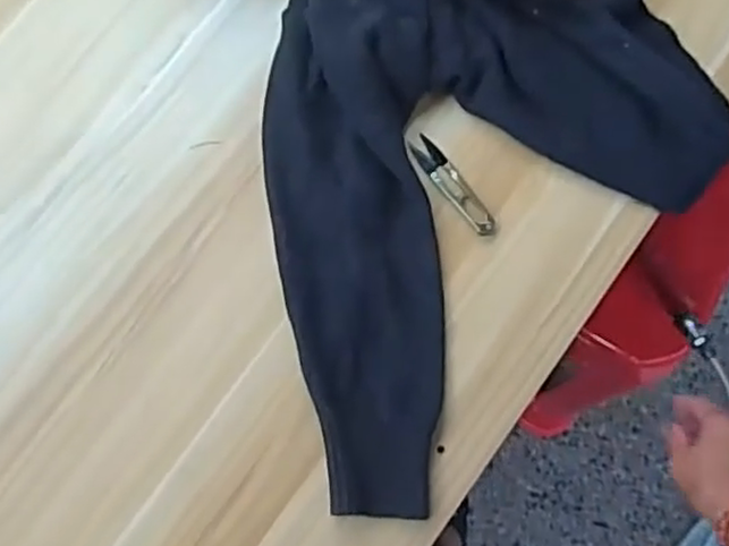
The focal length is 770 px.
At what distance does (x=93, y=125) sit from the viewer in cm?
65.1

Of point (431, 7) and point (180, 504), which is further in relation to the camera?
point (431, 7)

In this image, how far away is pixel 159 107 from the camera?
0.653 meters

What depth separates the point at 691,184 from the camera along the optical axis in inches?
26.05

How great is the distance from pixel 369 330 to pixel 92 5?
38.4 centimetres

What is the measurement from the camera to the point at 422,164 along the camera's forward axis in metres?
0.654

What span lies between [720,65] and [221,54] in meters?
0.432

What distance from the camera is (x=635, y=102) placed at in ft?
2.115

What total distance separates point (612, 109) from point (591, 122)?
0.020 m

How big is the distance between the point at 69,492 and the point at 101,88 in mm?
339

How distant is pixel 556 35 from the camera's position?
25.48 inches

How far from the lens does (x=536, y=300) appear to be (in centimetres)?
64.7

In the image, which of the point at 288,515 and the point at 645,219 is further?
the point at 645,219

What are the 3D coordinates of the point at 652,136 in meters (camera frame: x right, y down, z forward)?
(0.236, -0.112, 0.648)

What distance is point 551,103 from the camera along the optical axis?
651 millimetres

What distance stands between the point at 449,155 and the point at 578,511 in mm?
874

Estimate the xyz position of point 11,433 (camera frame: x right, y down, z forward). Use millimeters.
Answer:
(-281, 128, 598)

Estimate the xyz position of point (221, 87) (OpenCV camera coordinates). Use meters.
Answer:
(-0.123, -0.159, 0.656)

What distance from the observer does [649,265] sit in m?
0.820

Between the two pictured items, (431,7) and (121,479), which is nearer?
(121,479)

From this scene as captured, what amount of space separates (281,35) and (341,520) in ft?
1.329
